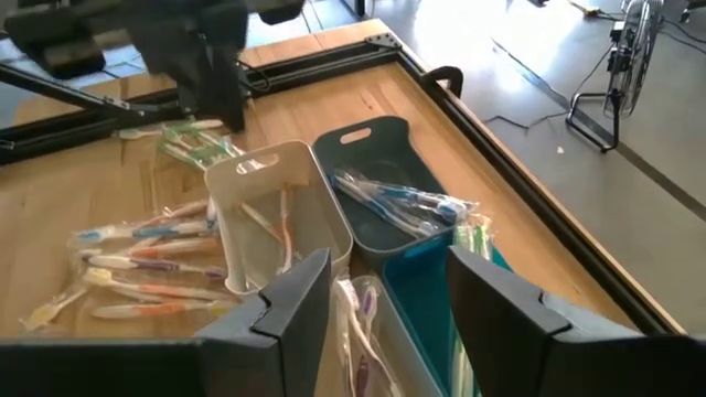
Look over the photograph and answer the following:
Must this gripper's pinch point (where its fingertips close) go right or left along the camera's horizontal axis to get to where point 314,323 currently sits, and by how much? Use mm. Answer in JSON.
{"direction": "left", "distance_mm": 21}

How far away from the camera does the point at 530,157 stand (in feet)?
5.58

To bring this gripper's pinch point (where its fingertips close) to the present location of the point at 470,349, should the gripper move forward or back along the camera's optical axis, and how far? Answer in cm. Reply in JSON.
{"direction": "back", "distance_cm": 2.1}

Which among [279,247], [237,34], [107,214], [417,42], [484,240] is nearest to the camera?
[237,34]

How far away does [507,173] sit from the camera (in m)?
0.53

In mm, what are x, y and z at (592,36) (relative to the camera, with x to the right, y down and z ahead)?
(1550, -1074, 2345)

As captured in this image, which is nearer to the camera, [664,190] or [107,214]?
[107,214]

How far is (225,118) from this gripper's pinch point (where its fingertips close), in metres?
0.19

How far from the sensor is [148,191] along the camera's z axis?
1.739 feet

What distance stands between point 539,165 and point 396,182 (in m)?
1.40

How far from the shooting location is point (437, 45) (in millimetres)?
2331

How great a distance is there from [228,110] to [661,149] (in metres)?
2.15

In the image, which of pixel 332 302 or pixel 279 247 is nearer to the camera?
pixel 332 302

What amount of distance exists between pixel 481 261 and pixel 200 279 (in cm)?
42.0

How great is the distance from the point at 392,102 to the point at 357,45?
0.588ft

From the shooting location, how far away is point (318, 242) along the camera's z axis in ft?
1.54

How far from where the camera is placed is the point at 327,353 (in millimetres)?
384

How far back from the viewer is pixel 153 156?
57.6 cm

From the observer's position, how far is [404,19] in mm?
2564

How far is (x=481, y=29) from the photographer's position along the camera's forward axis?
2453 millimetres

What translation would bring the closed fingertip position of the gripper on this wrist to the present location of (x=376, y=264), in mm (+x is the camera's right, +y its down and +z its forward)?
(7, 52, 270)

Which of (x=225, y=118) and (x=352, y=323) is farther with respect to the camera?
(x=352, y=323)

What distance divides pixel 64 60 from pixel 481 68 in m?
2.27

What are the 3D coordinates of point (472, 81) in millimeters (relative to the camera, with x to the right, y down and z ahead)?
(661, -688, 2084)

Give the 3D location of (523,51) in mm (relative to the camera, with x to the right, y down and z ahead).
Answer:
(1046, -941, 2264)

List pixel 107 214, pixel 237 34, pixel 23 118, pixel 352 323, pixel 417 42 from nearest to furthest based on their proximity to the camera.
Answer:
pixel 237 34, pixel 352 323, pixel 107 214, pixel 23 118, pixel 417 42

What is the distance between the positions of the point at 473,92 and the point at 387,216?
178.1 centimetres
